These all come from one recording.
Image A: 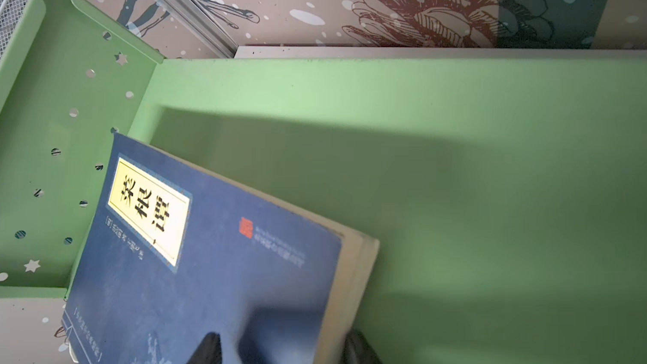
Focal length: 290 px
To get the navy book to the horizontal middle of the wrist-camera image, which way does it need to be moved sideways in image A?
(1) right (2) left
(1) right
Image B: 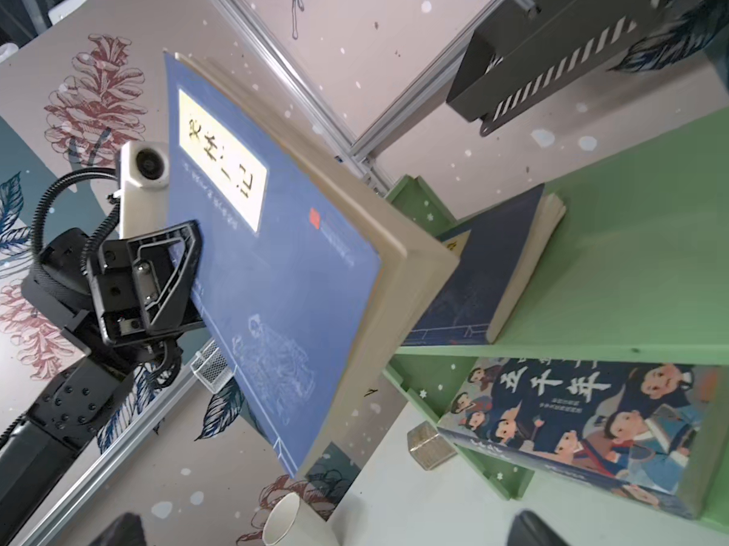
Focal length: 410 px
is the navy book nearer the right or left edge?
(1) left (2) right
(2) right
